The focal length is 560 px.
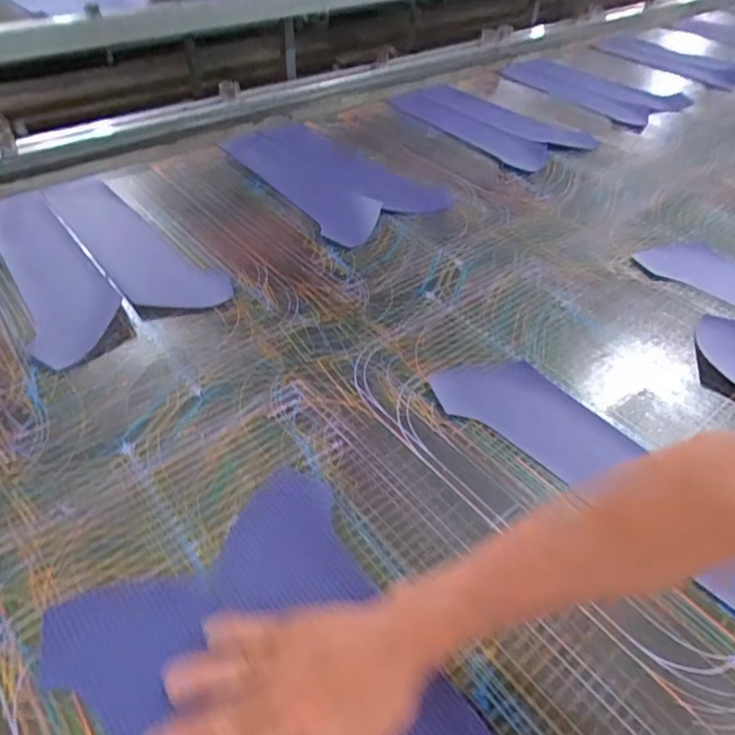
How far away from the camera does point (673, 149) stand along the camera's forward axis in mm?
948

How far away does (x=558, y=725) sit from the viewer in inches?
14.57

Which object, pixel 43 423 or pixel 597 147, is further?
pixel 597 147

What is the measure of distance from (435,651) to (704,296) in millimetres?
547

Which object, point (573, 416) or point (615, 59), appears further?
point (615, 59)

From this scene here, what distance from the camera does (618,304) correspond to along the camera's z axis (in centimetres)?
68.2

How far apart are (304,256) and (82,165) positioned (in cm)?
45.9

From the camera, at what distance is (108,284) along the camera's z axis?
0.675 meters

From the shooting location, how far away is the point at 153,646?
0.391m

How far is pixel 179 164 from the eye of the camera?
0.933 metres

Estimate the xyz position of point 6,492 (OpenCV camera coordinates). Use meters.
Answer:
(-0.306, 0.106, 0.478)

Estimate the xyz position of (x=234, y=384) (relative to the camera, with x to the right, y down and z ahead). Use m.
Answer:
(-0.137, 0.018, 0.580)

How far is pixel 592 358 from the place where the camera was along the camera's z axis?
0.613 meters

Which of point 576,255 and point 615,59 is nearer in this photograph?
point 576,255

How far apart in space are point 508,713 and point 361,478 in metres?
0.206

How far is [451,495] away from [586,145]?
2.466ft

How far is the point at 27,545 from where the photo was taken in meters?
0.443

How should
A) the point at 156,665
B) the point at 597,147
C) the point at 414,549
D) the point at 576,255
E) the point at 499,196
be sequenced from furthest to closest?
1. the point at 597,147
2. the point at 499,196
3. the point at 576,255
4. the point at 414,549
5. the point at 156,665

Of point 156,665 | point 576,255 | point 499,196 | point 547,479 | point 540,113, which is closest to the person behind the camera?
point 156,665

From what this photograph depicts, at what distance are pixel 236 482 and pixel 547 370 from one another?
0.337 m

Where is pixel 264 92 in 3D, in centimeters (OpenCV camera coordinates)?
(-19.9, -53.2, 109.0)

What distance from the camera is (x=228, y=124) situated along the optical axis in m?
1.052

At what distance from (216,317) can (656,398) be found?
0.483 metres
